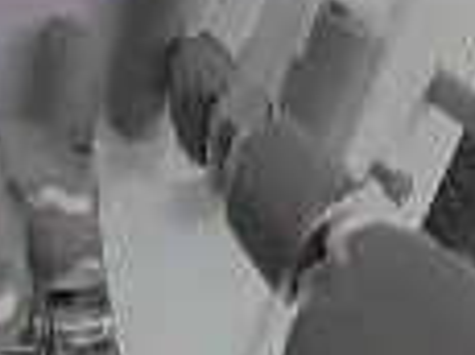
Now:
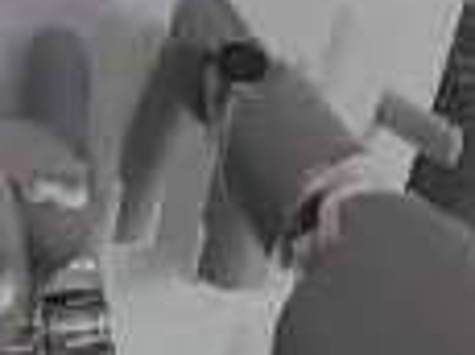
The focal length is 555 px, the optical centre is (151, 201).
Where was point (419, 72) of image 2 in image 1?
[472, 53]
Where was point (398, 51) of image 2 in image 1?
[454, 29]
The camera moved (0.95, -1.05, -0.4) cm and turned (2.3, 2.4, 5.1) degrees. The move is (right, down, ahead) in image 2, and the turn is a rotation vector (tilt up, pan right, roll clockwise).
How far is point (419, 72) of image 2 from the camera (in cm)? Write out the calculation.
Same point in image 1: (472, 53)
Lens distortion: too large to triangulate
Depth by eye ≈ 30.5 cm
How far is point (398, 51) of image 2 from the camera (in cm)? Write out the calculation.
Same point in image 1: (454, 29)
Lens distortion: too large to triangulate
Depth by eye ≈ 27.5 cm
